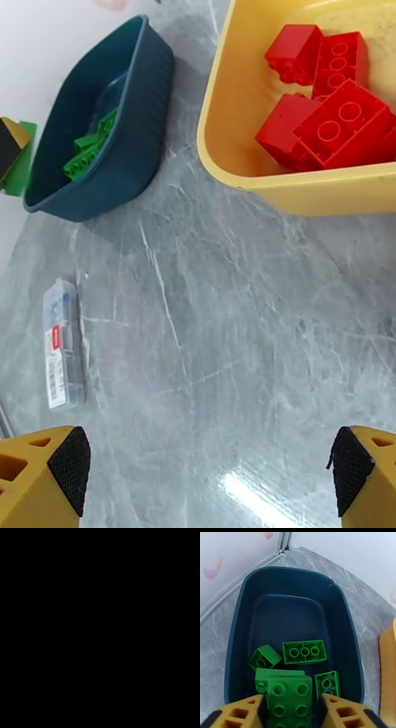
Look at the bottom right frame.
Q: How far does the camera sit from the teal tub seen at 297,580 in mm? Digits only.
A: 233
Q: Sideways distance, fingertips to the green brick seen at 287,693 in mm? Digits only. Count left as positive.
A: 6
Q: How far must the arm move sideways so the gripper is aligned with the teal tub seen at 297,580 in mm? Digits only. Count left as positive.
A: -6
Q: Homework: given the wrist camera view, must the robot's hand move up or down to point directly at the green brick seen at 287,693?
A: up
